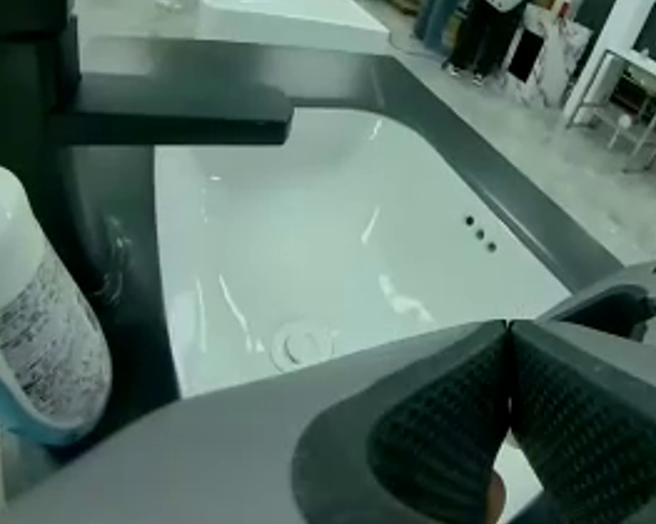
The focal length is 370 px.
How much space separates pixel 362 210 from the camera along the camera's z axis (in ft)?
1.497

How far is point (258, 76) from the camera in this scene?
489 millimetres

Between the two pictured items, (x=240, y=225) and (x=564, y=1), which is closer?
(x=240, y=225)

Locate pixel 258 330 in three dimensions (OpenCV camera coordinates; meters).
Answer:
(-0.071, 0.069, 0.422)

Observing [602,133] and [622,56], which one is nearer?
[622,56]

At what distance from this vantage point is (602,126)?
8.607ft

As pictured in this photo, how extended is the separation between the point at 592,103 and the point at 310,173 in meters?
3.101

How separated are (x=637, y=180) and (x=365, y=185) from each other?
269.1 centimetres

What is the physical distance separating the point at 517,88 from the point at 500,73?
0.230 meters

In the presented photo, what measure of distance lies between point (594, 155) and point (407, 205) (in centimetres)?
262.4

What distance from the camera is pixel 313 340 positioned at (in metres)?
0.429

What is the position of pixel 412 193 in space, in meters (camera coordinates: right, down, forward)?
(0.096, -0.079, 0.442)

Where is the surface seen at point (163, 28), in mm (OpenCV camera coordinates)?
(-1291, -1502, 2498)

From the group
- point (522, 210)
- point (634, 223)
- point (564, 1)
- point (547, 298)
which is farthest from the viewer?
point (564, 1)

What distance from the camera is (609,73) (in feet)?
7.157

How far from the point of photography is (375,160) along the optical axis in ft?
1.548

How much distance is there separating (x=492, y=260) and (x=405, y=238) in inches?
4.06

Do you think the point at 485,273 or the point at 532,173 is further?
the point at 532,173

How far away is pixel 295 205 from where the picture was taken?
1.529ft

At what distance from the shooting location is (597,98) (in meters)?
2.362

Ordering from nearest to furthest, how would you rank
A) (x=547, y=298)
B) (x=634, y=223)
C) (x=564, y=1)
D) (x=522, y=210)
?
(x=547, y=298) → (x=522, y=210) → (x=634, y=223) → (x=564, y=1)

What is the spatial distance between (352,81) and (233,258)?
29.8cm

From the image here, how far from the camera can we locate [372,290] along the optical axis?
42.9cm
